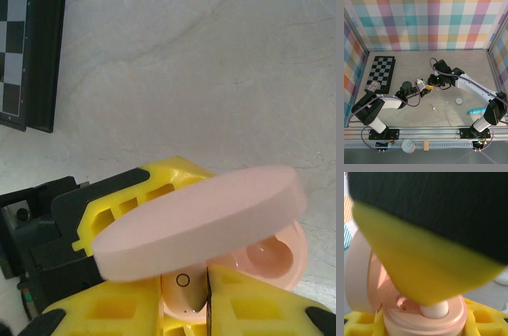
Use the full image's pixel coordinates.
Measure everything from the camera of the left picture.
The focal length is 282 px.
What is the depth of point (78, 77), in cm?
36.9
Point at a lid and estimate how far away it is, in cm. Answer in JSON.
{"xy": [198, 222], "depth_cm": 6.1}
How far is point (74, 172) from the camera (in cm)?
38.7
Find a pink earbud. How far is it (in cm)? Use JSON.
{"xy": [183, 290], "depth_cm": 8.4}
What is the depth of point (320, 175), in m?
0.234
